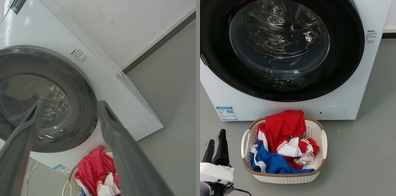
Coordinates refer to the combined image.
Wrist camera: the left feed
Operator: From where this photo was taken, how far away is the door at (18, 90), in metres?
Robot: 0.471 m
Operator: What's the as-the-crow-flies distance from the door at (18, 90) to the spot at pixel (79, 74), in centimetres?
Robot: 26.8 cm
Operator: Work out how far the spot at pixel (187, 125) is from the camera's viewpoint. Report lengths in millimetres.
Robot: 605 mm
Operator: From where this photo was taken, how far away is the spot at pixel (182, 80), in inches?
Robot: 29.6 in
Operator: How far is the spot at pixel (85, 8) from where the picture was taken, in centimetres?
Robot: 84.3 cm
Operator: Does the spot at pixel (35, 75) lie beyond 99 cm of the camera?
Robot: No
